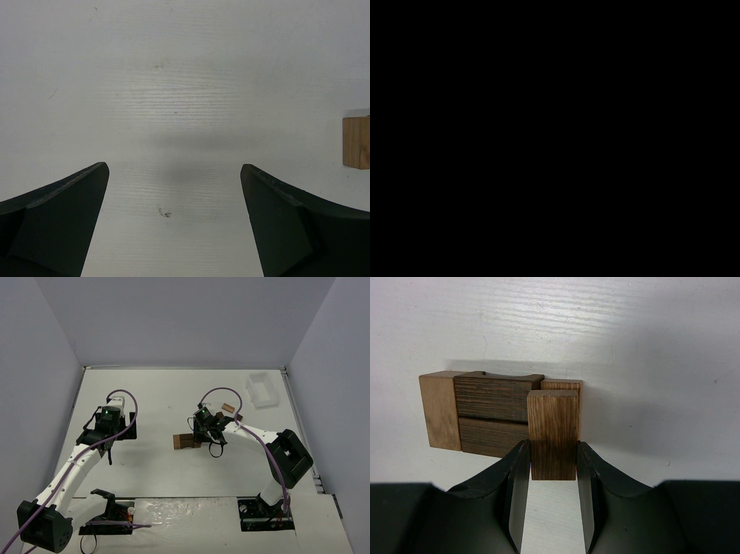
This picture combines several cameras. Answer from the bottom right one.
Right now, the wood block tower at (488, 415) is 2.1 inches from the gripper tips.
Right now, the upright brown block at (554, 428) is 0.6 inches from the gripper tips.
